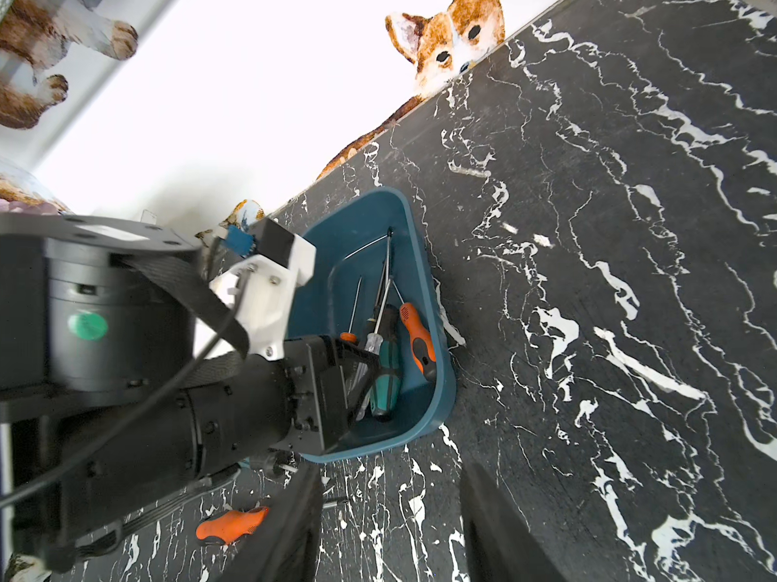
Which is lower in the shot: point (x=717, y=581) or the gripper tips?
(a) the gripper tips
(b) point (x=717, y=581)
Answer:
b
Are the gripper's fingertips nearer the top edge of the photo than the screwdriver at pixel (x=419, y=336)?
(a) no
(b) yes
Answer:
a
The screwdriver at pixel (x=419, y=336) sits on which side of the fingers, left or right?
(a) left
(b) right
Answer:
b
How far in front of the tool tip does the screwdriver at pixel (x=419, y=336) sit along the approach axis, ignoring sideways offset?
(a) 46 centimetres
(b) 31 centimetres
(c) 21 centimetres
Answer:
c
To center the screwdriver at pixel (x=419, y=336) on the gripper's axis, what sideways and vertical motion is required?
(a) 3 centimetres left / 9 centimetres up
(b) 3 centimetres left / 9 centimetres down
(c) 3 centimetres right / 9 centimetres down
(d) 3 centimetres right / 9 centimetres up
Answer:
c
